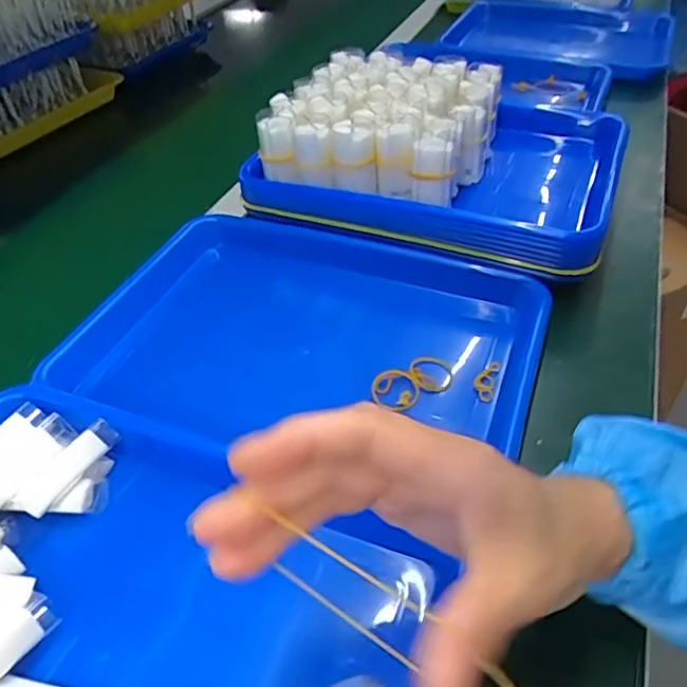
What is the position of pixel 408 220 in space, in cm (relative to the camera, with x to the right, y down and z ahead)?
(5.4, -10.3, 50.2)

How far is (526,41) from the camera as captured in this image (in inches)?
35.85

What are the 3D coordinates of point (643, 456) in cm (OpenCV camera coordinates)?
(13.3, 5.0, 26.7)

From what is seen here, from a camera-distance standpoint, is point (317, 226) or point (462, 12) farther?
point (462, 12)

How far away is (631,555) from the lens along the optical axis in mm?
252

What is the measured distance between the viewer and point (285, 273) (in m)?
0.557

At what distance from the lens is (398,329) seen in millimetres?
555

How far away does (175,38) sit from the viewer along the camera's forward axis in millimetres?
927

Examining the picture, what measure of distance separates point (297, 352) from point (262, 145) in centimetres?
20.1

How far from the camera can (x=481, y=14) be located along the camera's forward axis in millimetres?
1058

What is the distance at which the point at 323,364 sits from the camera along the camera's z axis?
0.608 m

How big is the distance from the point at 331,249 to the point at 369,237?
3.5 cm

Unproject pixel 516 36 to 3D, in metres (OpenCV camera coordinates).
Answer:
(0.278, -0.494, 0.969)

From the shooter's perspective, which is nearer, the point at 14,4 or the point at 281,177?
the point at 281,177

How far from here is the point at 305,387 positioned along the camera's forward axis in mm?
623

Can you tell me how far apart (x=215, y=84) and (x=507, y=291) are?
2.448 feet

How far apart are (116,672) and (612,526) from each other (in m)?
0.245

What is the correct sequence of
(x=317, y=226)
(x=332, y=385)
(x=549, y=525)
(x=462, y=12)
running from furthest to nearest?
(x=462, y=12), (x=332, y=385), (x=317, y=226), (x=549, y=525)

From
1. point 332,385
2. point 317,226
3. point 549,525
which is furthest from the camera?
point 332,385

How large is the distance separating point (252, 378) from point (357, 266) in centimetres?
18.2

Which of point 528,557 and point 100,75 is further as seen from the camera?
point 100,75

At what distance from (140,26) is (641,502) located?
3.003ft

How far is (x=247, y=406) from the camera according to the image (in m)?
0.633
